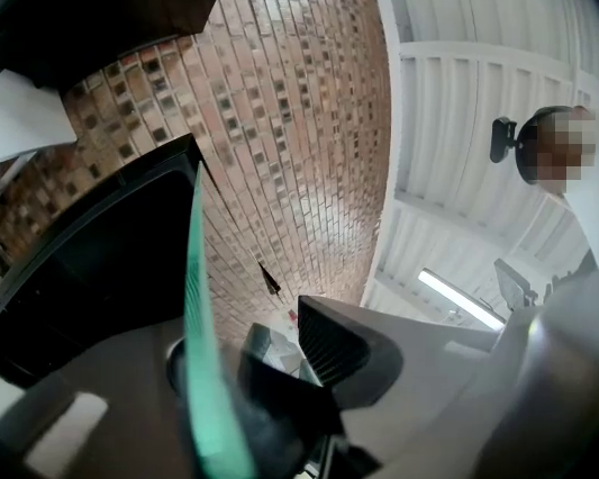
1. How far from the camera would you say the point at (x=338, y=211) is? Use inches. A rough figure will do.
47 inches.
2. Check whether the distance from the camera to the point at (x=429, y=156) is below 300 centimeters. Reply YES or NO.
YES.
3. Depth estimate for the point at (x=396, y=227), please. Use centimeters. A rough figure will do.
228 centimeters.
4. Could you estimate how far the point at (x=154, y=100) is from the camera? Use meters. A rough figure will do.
0.29 meters.
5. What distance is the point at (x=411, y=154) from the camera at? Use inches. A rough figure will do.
59 inches.
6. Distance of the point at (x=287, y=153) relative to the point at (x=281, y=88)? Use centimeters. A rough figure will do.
28 centimeters.
